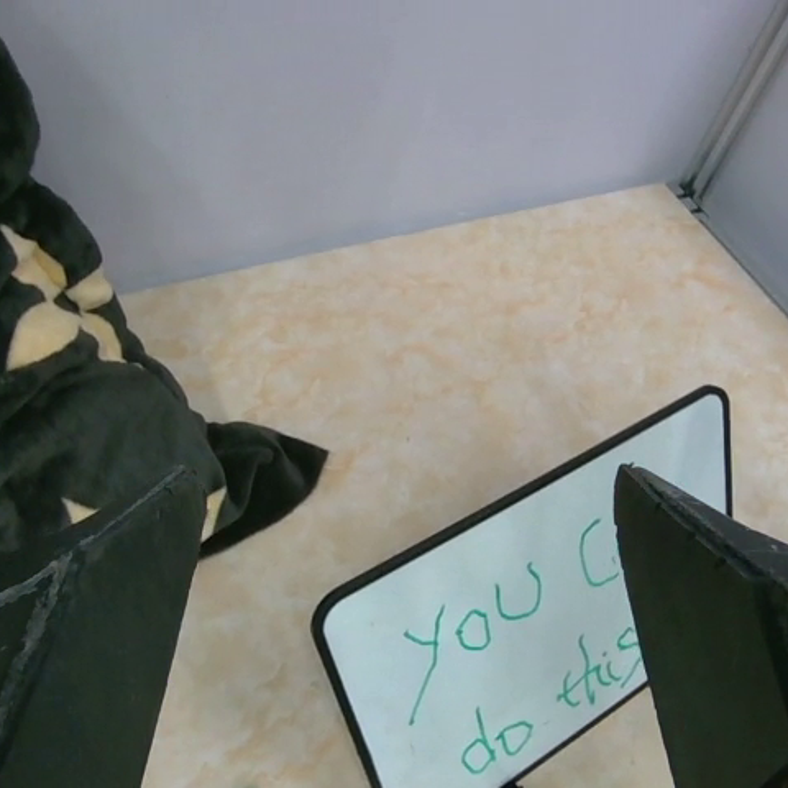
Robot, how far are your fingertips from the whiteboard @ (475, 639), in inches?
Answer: My estimate: 11.4 in.
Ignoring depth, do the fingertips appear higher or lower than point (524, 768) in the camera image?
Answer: In the camera image, the fingertips appear higher than point (524, 768).
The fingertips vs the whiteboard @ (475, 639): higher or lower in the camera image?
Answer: The fingertips are higher in the camera image.
